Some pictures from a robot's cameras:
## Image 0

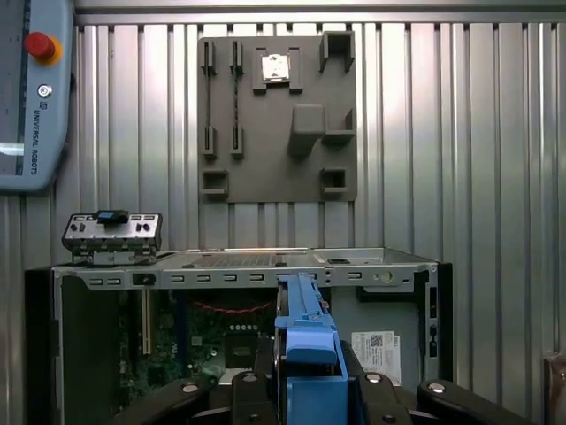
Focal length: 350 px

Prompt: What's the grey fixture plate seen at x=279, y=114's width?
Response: approximately 20.2 cm

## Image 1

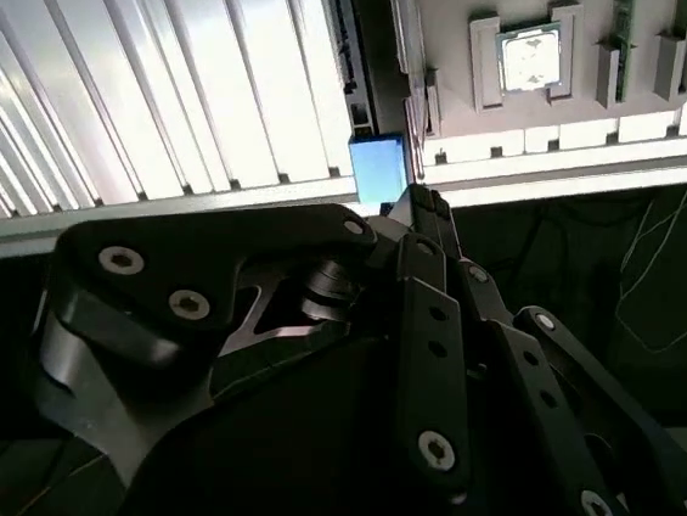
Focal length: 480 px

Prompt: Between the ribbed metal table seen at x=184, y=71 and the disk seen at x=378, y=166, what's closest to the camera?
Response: the disk

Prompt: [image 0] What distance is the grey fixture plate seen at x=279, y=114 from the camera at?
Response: approximately 45.3 cm

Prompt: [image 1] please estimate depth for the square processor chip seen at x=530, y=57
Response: approximately 28.8 cm

